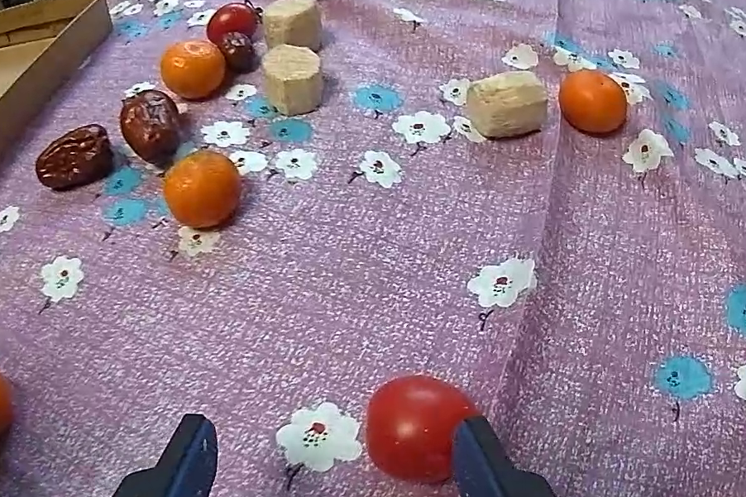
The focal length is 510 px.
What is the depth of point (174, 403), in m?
0.16
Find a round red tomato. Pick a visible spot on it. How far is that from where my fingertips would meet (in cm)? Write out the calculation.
Where the fingertips would meet: at (337, 434), depth ≈ 12.9 cm
Round red tomato: at (413, 413), depth ≈ 13.1 cm
Ahead = object depth - fingertip depth = 13.1 - 12.9 = 0.2 cm
Right of the fingertips ≈ 2.0 cm
Down from the fingertips ≈ -0.5 cm
Straight-line distance = √(ahead² + right² + down²) = √(0.2² + 2.0² + (-0.5)²) = 2.1 cm
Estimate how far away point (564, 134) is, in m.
0.21
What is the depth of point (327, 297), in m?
0.18
